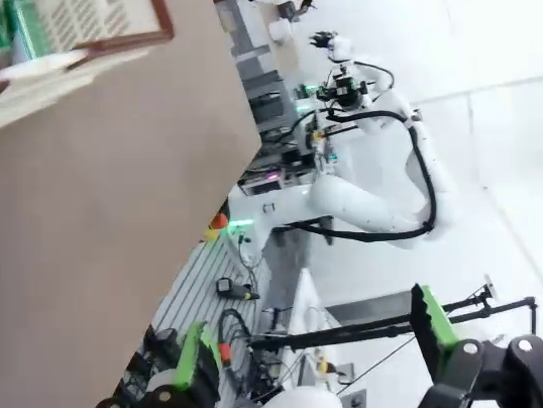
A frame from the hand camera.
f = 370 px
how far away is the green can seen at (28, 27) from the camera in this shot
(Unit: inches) 13.1 inches or so.
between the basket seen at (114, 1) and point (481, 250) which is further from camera Point (481, 250), by depth.
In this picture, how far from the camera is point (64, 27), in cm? Estimated at 35.2 centimetres.
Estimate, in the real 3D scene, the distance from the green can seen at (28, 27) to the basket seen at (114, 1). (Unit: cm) Just about 12.2 centimetres.
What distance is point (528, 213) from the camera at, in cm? I'd estimate 318.8 centimetres.
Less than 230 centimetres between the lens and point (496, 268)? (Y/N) N
